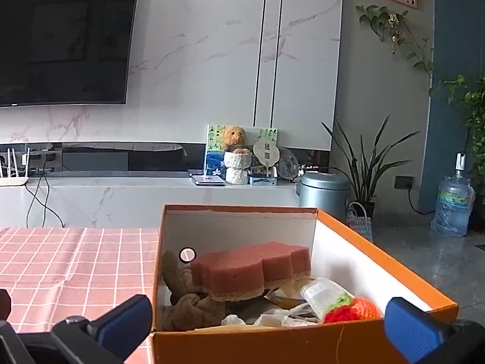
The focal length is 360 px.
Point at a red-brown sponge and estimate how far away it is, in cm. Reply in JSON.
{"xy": [239, 274], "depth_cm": 33.0}
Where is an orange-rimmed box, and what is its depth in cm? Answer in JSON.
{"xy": [352, 357], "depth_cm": 21.7}
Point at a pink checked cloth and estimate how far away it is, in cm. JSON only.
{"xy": [56, 274], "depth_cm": 46.3}
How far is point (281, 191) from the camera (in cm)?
183.4
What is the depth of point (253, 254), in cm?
37.4
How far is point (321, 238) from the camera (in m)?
0.492
